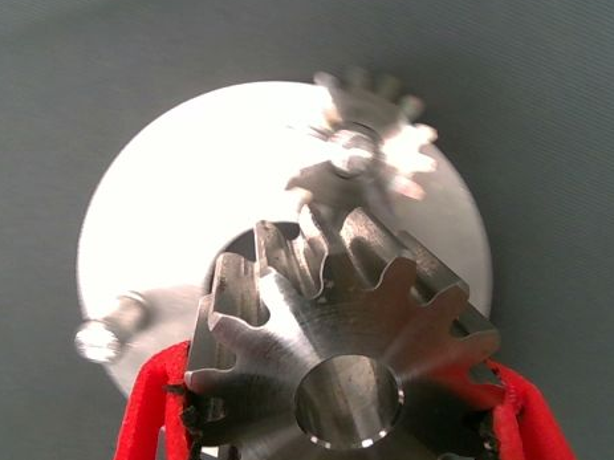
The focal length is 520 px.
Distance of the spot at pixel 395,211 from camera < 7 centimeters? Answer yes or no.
no
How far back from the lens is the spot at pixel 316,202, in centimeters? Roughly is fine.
14 centimeters
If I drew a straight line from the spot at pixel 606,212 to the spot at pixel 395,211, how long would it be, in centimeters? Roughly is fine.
7 centimeters
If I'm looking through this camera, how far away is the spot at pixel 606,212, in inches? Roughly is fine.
7 inches
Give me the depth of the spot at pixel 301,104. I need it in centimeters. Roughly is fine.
16 centimeters
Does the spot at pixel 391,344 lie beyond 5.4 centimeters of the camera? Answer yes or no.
yes
